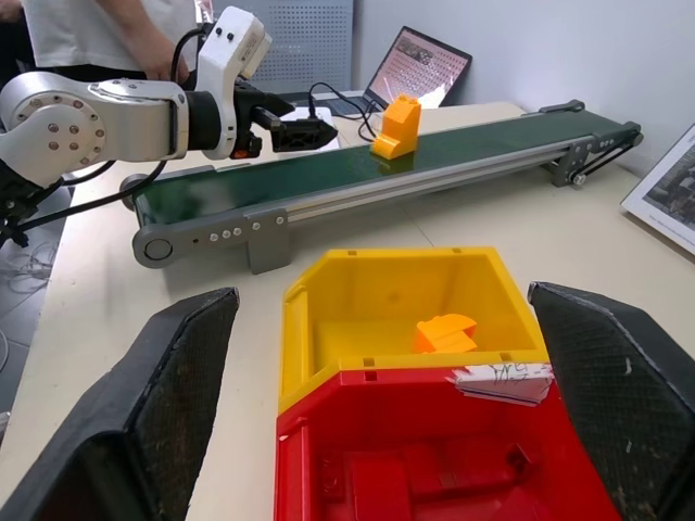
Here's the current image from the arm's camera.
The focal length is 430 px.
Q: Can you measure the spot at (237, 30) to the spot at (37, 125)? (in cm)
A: Around 15.9 cm.
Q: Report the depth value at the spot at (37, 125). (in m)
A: Around 0.273 m.
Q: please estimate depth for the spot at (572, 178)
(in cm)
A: Around 61.5 cm.
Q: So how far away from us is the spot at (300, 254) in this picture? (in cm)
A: Around 44.4 cm.
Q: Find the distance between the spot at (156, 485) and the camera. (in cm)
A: Around 6.2 cm.
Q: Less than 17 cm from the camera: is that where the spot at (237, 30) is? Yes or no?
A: No.
